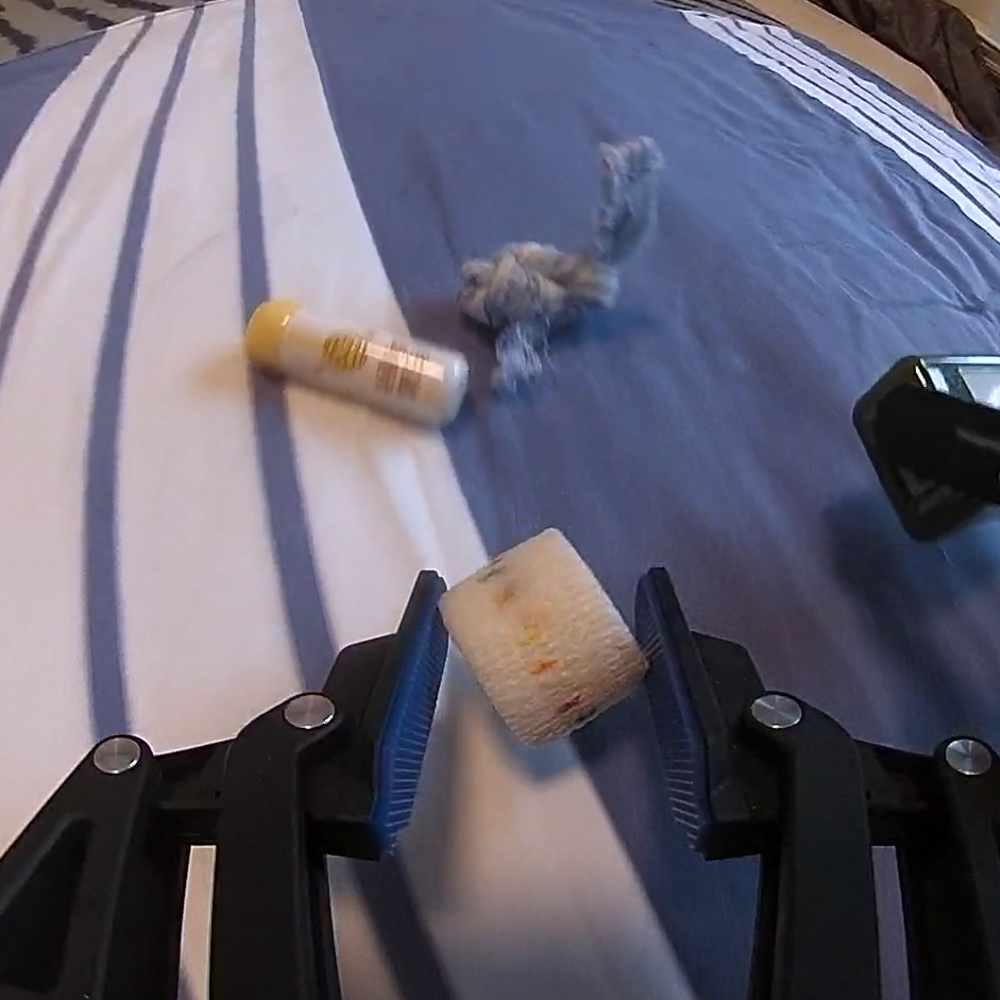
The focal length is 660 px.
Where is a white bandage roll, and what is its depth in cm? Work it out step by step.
Position in the image: (542, 651)
Opposite edges: (477, 682), (608, 596)
Span in pixels = √((608 − 477)² + (682 − 596)²) = 157 px
Physical span ≈ 2.5 cm
Depth = focal length × physical span ÷ span in pixels = 660 × 2.5 ÷ 157 = 10.5 cm
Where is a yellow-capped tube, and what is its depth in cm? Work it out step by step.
Position in the image: (359, 368)
Opposite edges: (343, 400), (365, 328)
Span in pixels = √((365 − 343)² + (400 − 328)²) = 75 px
Physical span ≈ 2.1 cm
Depth = focal length × physical span ÷ span in pixels = 660 × 2.1 ÷ 75 = 18.5 cm
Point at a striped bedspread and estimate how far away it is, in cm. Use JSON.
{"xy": [758, 187], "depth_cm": 33.7}
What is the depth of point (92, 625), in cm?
12.6
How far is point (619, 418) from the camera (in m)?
0.20
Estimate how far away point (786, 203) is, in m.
0.33
